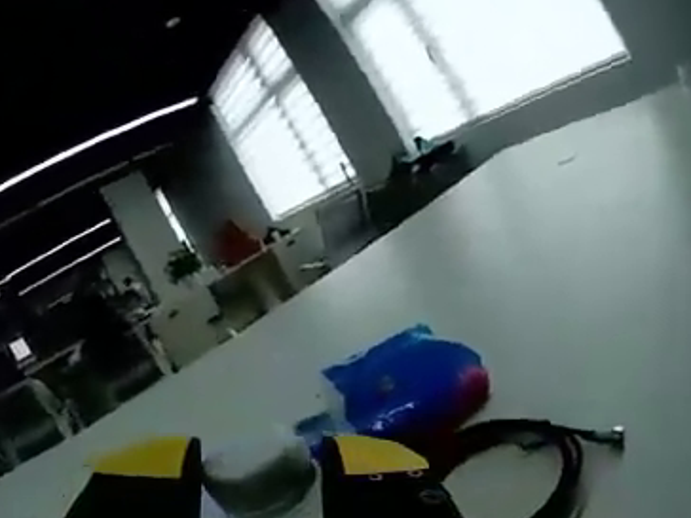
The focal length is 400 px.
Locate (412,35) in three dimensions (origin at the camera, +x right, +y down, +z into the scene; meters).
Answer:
(0.499, -1.451, 2.329)

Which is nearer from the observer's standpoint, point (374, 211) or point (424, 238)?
point (424, 238)

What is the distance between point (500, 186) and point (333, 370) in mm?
952

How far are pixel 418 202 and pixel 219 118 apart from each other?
3425mm

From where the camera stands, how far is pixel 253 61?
3725 millimetres

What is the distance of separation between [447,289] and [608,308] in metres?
0.316

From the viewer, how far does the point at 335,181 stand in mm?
3851

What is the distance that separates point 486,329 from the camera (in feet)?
1.536

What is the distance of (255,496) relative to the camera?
0.098 metres

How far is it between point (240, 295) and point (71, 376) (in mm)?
1732

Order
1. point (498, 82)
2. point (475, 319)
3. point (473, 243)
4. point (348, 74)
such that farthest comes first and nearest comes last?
point (348, 74)
point (498, 82)
point (473, 243)
point (475, 319)

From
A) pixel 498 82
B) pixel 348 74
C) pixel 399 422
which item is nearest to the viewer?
pixel 399 422

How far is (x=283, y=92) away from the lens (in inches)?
144.14

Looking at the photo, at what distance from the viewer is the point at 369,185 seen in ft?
11.176

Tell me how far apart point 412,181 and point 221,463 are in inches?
99.04

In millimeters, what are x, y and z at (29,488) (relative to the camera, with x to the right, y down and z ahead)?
(-623, 496, 534)

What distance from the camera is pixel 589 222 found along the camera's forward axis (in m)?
0.567

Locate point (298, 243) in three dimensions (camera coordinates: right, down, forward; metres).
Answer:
(-0.416, -0.135, 3.582)

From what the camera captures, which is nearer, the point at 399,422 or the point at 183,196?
the point at 399,422

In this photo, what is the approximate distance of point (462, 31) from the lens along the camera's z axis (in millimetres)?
2061

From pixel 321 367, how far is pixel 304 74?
320.7 centimetres

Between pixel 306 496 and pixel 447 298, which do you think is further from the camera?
pixel 447 298

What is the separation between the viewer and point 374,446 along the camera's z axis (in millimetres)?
101
